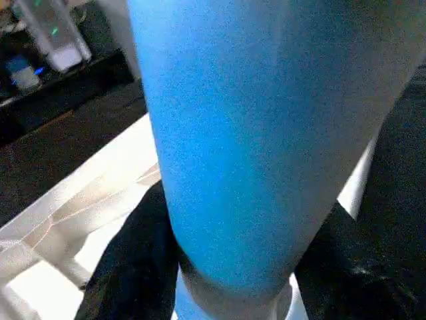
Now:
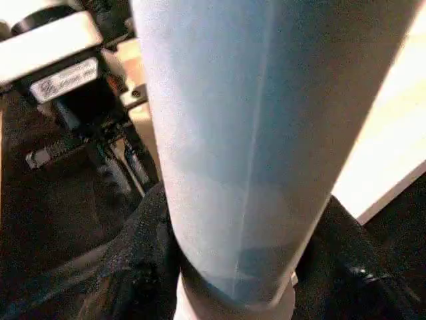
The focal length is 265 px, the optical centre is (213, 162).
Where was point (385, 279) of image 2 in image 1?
on the gripper
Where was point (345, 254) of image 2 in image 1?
on the gripper
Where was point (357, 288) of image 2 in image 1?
on the gripper
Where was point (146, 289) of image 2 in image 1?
on the gripper
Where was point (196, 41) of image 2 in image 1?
moved
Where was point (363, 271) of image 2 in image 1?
on the gripper
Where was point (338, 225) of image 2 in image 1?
on the gripper
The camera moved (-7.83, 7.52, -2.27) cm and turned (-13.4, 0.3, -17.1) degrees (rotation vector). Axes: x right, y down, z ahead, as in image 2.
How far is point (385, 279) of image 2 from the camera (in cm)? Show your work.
Same point in image 1: it moves with the camera, so can't triangulate
Estimated depth ≈ 6.0 cm
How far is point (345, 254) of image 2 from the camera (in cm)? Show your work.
Same point in image 1: it moves with the camera, so can't triangulate
Estimated depth ≈ 6.9 cm
